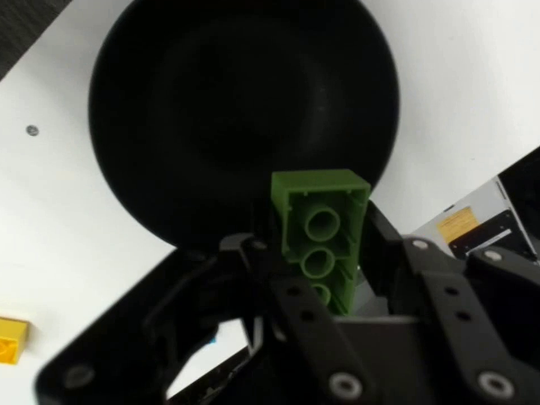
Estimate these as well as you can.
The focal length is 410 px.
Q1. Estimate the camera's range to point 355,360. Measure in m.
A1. 0.074 metres

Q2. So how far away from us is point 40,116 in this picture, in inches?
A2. 10.5 inches

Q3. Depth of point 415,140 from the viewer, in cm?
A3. 32.1 centimetres

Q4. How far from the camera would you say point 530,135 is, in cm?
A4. 33.3 centimetres

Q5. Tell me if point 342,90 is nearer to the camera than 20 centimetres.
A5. no

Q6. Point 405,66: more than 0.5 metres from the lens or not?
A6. no

